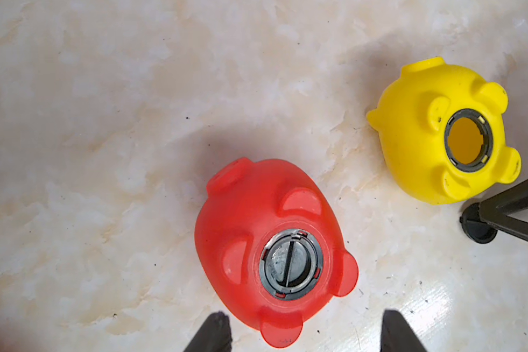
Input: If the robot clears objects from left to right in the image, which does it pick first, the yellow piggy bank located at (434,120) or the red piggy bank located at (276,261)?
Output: The red piggy bank
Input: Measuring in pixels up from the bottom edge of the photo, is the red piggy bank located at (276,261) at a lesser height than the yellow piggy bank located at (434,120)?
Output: Yes
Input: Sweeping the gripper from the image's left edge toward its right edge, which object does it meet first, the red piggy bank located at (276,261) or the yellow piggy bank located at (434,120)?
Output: The red piggy bank
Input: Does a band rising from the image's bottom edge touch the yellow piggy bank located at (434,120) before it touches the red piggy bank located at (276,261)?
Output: No
